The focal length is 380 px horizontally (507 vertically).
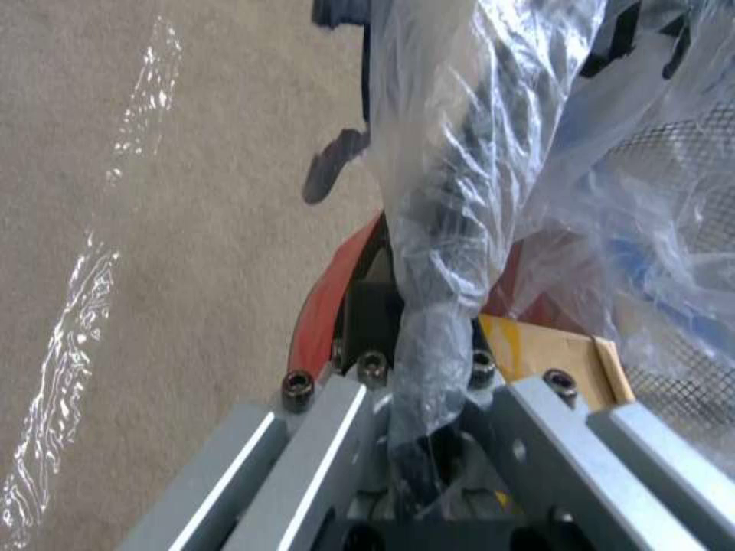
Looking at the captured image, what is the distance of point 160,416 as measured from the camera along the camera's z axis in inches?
16.37

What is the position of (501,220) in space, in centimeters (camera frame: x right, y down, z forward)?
(3.3, -1.0, 9.3)

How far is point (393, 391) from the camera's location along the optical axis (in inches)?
3.74

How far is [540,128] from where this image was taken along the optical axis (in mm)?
93

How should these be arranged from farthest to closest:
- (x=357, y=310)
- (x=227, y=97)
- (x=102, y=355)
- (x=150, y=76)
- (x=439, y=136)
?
(x=227, y=97), (x=150, y=76), (x=102, y=355), (x=357, y=310), (x=439, y=136)

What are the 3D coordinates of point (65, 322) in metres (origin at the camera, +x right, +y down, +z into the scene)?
(-0.311, 0.038, 0.379)

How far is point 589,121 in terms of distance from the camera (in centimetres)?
15.0

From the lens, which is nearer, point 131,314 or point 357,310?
point 357,310

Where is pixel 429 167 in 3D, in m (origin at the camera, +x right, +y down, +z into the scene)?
(0.015, -0.019, 0.090)

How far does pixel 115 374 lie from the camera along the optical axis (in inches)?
15.66

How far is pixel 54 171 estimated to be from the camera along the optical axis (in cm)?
39.4

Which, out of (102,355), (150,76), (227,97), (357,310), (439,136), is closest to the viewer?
(439,136)

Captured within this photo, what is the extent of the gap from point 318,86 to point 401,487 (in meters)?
0.615

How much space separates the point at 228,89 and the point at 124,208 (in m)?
0.193

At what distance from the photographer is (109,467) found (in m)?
0.382

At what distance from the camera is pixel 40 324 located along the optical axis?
1.205 ft

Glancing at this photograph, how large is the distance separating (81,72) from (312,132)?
0.303 metres

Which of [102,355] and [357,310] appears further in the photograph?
[102,355]

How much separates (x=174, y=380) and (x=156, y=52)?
1.036 feet

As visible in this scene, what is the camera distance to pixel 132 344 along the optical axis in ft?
1.349

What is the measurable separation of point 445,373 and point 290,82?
0.586m

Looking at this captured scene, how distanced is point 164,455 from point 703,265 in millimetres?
478

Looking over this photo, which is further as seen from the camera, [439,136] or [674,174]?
[674,174]
